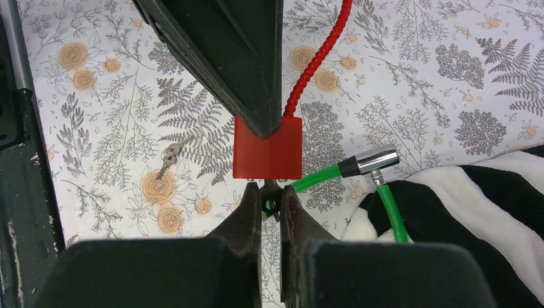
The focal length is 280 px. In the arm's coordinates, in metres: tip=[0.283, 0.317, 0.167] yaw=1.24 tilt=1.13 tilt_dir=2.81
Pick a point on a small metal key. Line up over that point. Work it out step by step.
Small metal key: at (172, 151)
Spot straight below the gripper: (275, 210)
Offset right in the picture ≈ -0.120 m
Offset up in the picture ≈ 0.068 m
Picture right, in the arm's axes = (cos(yaw), sin(yaw)) = (cos(1.24), sin(1.24)) = (0.325, 0.946)
Picture up, in the arm's axes = (-sin(yaw), cos(yaw)) = (-0.946, 0.325)
Move = offset right × picture right + offset up × picture up = -0.120 × (0.325, 0.946) + 0.068 × (-0.946, 0.325) = (-0.103, -0.091) m
Goal = tip + move = (0.283, 0.317) + (-0.103, -0.091) = (0.180, 0.226) m
Distance to move = √((-0.103)² + (-0.091)²) = 0.137 m
Already lined up (within 0.02 m)? 0.137 ≥ 0.02, so no
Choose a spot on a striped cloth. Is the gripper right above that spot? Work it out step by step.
Striped cloth: at (471, 205)
Spot straight below the gripper: (275, 210)
Offset right in the picture ≈ 0.190 m
Offset up in the picture ≈ 0.001 m
Picture right, in the arm's axes = (cos(yaw), sin(yaw)) = (cos(1.24), sin(1.24)) = (0.325, 0.946)
Picture up, in the arm's axes = (-sin(yaw), cos(yaw)) = (-0.946, 0.325)
Move = offset right × picture right + offset up × picture up = 0.190 × (0.325, 0.946) + 0.001 × (-0.946, 0.325) = (0.061, 0.180) m
Goal = tip + move = (0.283, 0.317) + (0.061, 0.180) = (0.344, 0.497) m
Distance to move = √(0.061² + 0.180²) = 0.190 m
Lined up (within 0.02 m)? 0.190 ≥ 0.02, so no
